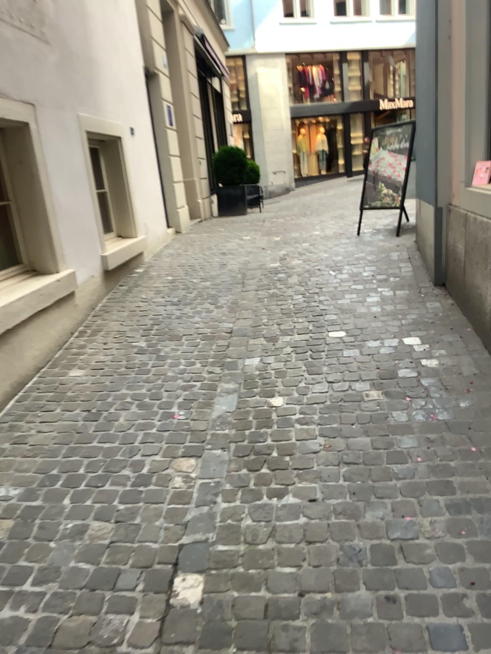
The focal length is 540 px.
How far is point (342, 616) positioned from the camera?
5.22ft

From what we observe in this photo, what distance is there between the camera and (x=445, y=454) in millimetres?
2203

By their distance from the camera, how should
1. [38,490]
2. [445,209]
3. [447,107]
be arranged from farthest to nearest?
[445,209]
[447,107]
[38,490]

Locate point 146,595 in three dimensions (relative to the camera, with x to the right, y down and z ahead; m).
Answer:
(-0.32, 0.89, 1.75)

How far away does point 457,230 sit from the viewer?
360 centimetres

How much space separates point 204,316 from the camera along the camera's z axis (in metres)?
4.10

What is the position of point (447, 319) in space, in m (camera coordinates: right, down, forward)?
(1.32, 0.00, 3.51)

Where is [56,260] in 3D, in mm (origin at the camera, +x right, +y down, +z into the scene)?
(-1357, -428, 3896)

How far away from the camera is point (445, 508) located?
6.29ft

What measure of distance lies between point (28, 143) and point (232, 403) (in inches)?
94.3

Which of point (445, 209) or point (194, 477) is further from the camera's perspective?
point (445, 209)

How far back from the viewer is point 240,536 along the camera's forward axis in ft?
6.36

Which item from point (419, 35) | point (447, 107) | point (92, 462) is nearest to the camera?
point (92, 462)

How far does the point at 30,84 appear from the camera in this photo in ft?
12.2

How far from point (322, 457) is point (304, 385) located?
2.15 ft

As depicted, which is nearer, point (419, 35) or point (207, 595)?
point (207, 595)

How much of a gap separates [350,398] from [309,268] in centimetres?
239

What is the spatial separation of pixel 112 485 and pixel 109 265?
2.99 m

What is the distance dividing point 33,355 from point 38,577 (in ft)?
5.76

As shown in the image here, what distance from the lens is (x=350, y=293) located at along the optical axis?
166 inches

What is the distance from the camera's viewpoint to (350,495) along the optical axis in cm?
206

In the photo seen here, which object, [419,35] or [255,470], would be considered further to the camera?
[419,35]

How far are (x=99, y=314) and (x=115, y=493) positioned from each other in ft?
7.54
